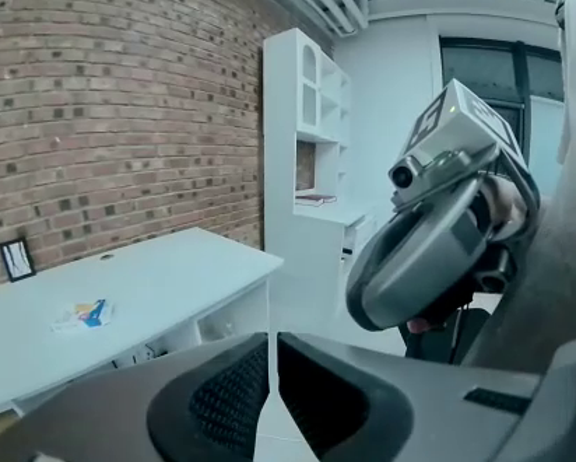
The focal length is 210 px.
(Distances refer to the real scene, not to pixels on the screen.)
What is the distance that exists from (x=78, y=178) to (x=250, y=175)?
100.3 centimetres

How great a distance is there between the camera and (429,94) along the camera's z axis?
164.5cm

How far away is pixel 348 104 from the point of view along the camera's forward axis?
1884 millimetres

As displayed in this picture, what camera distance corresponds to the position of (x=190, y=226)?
1.092 metres

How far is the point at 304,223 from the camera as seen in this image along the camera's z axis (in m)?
1.312

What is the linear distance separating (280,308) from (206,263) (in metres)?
1.061

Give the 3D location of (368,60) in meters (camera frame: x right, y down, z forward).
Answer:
(0.880, -1.783, 1.825)

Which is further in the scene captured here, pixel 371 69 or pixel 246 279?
pixel 371 69

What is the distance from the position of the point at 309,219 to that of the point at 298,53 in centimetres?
101.3

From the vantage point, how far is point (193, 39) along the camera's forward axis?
82.0 centimetres

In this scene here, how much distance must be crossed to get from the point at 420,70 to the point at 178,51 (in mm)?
2137

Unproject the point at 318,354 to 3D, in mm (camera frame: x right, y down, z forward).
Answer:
(13, 52, 82)

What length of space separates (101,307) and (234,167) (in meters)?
1.061

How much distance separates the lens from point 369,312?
9.2 centimetres

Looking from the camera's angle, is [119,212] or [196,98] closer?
[119,212]

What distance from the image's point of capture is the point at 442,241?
88mm

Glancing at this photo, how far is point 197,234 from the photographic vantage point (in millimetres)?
989

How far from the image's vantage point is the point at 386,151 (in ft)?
6.556

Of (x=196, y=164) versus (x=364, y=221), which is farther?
(x=364, y=221)

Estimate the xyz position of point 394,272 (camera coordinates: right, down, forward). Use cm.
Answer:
(5.0, 1.9, 9.3)

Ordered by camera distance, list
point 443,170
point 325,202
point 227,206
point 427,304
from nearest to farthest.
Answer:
point 427,304 < point 443,170 < point 227,206 < point 325,202

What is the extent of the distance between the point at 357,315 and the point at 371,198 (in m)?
2.290

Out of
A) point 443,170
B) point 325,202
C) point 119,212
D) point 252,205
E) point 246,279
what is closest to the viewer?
point 443,170
